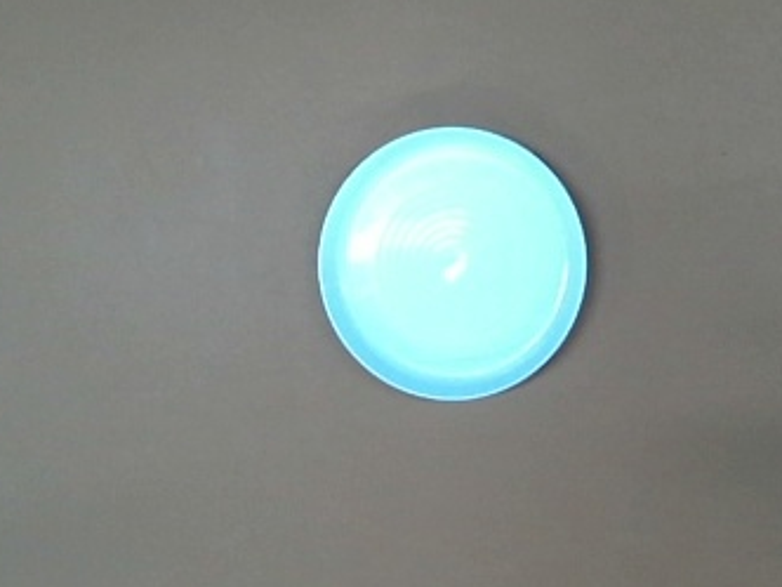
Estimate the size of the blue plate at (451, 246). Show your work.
Actual size ≈ 18.5 cm
Edge pixels: (452, 128), (452, 399)
Size in pixels = 399 - 128 = 271 px
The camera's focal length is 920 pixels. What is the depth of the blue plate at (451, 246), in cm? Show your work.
Distance = focal length × actual size / size in pixels = 920 × 18.5 / 271 = 62.8 cm
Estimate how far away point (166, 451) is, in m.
0.684
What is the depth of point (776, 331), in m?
0.611
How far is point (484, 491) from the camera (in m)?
0.650
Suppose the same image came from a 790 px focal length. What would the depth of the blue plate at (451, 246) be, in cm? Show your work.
Distance = focal length × actual size / size in pixels = 790 × 18.5 / 271 = 53.9 cm
